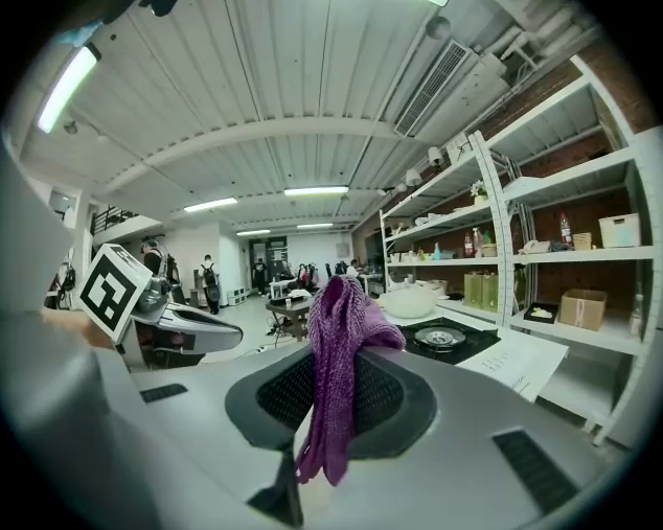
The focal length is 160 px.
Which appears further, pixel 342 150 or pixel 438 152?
pixel 342 150

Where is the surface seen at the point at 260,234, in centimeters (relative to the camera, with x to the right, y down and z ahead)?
(-250.2, -107.4, 528.4)

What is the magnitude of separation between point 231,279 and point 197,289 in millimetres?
1158

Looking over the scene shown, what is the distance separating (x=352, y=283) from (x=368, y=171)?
346.0 cm

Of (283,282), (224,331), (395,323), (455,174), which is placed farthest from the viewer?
(283,282)

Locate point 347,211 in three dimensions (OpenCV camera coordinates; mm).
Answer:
(549, -1810, 5181)

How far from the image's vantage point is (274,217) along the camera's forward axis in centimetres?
502.2

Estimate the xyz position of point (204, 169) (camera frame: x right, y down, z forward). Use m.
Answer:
(-2.187, -1.634, 2.036)

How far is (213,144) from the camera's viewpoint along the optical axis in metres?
1.390

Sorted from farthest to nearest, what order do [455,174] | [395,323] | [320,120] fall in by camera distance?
1. [320,120]
2. [455,174]
3. [395,323]

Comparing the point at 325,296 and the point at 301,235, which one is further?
the point at 301,235

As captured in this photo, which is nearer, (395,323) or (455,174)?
(395,323)

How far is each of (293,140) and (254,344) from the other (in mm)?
3049

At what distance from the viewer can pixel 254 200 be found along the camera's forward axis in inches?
136.77

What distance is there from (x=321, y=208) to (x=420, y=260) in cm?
365.6

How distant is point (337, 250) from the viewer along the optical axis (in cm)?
579.4

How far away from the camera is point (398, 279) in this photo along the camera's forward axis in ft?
7.588

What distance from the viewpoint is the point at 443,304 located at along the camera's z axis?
4.504ft

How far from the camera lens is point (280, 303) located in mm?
1824

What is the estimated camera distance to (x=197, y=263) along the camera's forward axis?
413.2 centimetres

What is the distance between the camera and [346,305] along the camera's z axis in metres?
0.097

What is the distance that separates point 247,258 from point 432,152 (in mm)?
5853

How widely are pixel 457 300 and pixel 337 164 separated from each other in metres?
2.809
